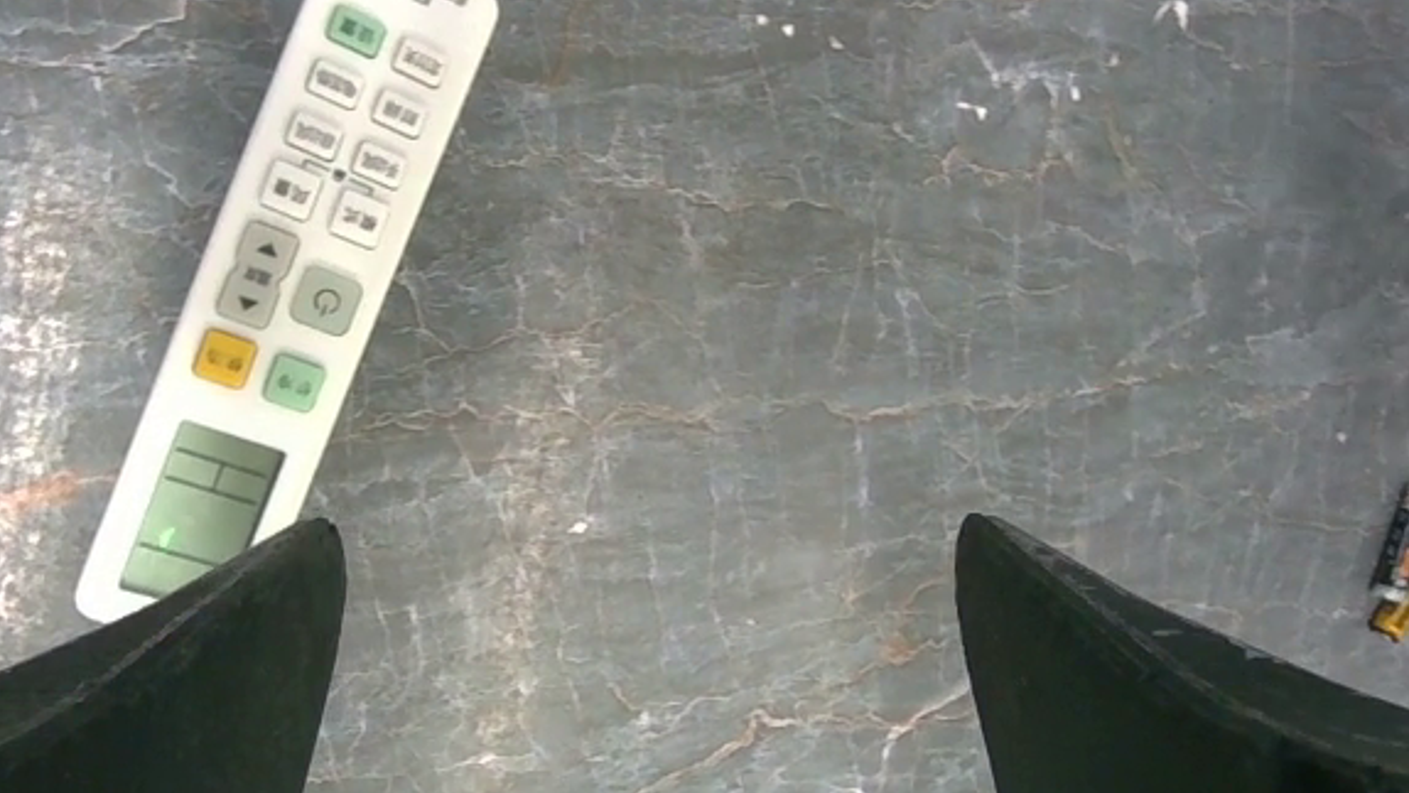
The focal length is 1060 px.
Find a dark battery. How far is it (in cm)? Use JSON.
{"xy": [1397, 563], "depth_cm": 37.2}
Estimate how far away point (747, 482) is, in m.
0.280
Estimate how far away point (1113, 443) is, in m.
0.322
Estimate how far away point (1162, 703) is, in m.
0.089
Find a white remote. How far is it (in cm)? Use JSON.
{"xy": [393, 18], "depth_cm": 20.8}
